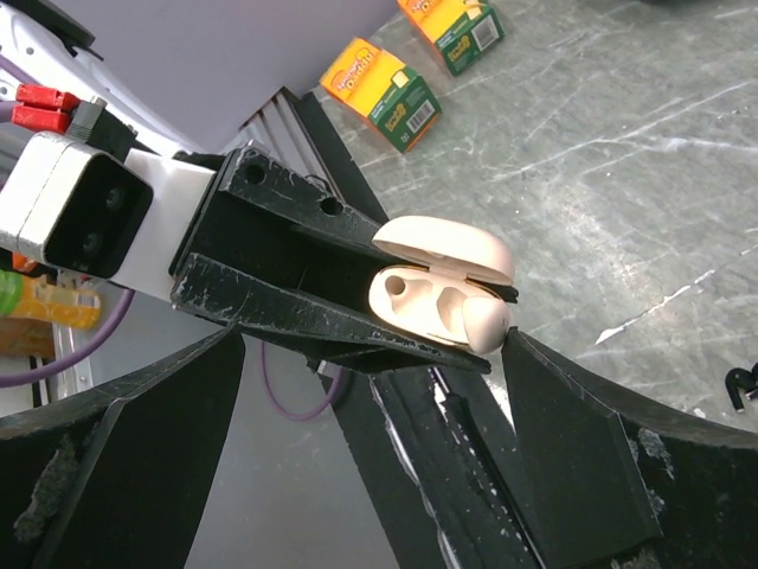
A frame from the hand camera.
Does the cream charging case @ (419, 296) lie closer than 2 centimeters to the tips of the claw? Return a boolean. false
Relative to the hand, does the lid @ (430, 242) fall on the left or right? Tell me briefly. Right for the lid @ (430, 242).
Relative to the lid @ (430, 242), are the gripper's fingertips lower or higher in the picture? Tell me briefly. The gripper's fingertips are lower in the picture.
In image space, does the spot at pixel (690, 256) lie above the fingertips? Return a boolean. True.
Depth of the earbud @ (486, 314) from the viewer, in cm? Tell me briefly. About 14.9 centimeters.
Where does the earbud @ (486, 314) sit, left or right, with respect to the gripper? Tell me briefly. Looks like right.
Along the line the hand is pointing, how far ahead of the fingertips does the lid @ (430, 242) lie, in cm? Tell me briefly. Estimated 2.9 centimeters.
